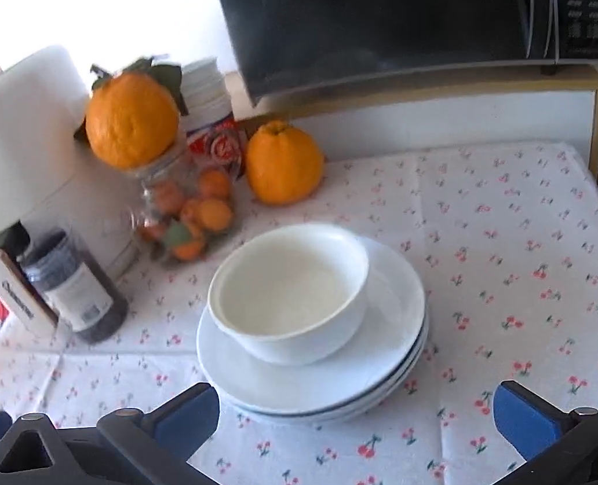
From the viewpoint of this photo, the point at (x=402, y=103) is 0.52 meters away.
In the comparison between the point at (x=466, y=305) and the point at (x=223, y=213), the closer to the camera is the point at (x=466, y=305).
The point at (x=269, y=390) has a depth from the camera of 0.28 meters.
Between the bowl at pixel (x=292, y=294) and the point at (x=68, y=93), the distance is 0.35 meters.
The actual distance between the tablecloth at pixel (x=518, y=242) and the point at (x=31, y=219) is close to 0.50 meters.
